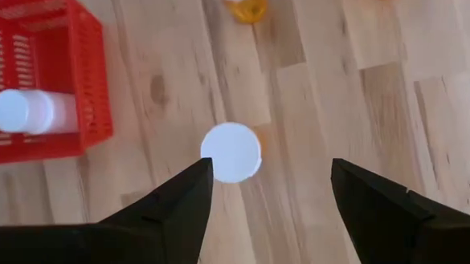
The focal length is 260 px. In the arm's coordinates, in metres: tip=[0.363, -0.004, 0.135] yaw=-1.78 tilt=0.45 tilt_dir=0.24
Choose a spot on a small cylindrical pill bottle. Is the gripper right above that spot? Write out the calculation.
Small cylindrical pill bottle: at (36, 111)
Where the gripper would land: (293, 149)
Error right in the picture ≈ -0.212 m
Error up in the picture ≈ 0.032 m
Picture right, in the arm's axes = (cos(yaw), sin(yaw)) = (cos(-1.78), sin(-1.78)) = (-0.208, -0.978)
Picture up, in the arm's axes = (-sin(yaw), cos(yaw)) = (0.978, -0.208)
Move = error right × picture right + error up × picture up = -0.212 × (-0.208, -0.978) + 0.032 × (0.978, -0.208) = (0.075, 0.201) m
Goal = tip + move = (0.363, -0.004) + (0.075, 0.201) = (0.438, 0.197) m
Length of the move = √(0.075² + 0.201²) = 0.215 m
Lined up (within 0.02 m)? 0.215 ≥ 0.02, so no
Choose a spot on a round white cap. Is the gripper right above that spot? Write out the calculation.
Round white cap: at (18, 111)
Where the gripper would land: (293, 149)
Error right in the picture ≈ -0.221 m
Error up in the picture ≈ 0.032 m
Picture right, in the arm's axes = (cos(yaw), sin(yaw)) = (cos(-1.78), sin(-1.78)) = (-0.208, -0.978)
Picture up, in the arm's axes = (-sin(yaw), cos(yaw)) = (0.978, -0.208)
Move = error right × picture right + error up × picture up = -0.221 × (-0.208, -0.978) + 0.032 × (0.978, -0.208) = (0.077, 0.209) m
Goal = tip + move = (0.363, -0.004) + (0.077, 0.209) = (0.440, 0.205) m
Length of the move = √(0.077² + 0.209²) = 0.223 m
Lined up (within 0.02 m)? 0.223 ≥ 0.02, so no
